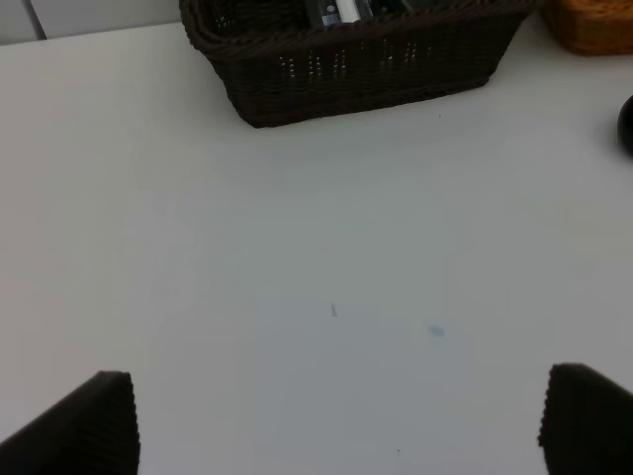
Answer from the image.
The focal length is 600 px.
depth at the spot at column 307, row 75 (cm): 49.0
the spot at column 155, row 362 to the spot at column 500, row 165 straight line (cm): 31.9
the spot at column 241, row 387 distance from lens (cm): 39.1
